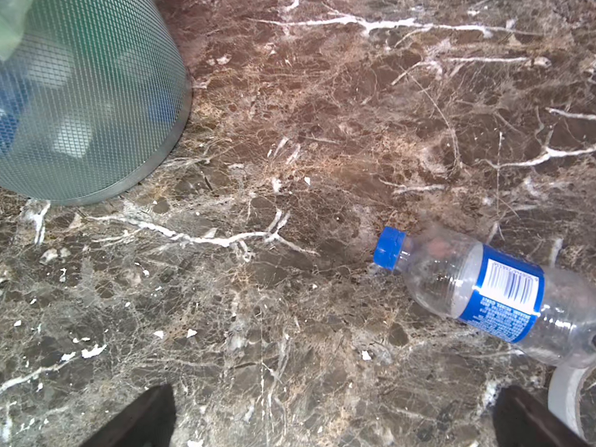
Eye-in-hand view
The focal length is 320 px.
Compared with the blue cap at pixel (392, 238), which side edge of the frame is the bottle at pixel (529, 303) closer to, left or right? right
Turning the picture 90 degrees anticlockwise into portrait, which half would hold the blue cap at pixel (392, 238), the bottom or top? top
